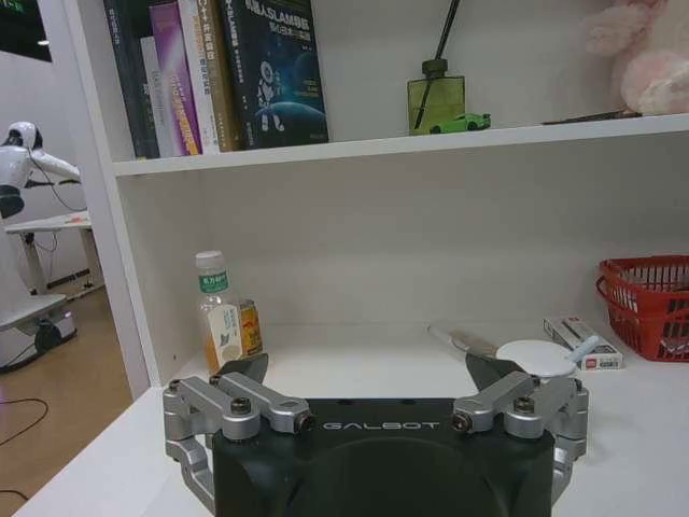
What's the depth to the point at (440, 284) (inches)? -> approx. 30.6 inches
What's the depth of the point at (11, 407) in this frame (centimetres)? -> approx. 201.7 centimetres
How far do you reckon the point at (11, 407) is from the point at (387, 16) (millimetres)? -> approx. 2420 millimetres
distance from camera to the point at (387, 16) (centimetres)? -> approx. 67.0 centimetres
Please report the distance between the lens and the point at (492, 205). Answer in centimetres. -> approx. 72.6 centimetres
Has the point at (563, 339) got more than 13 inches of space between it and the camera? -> yes
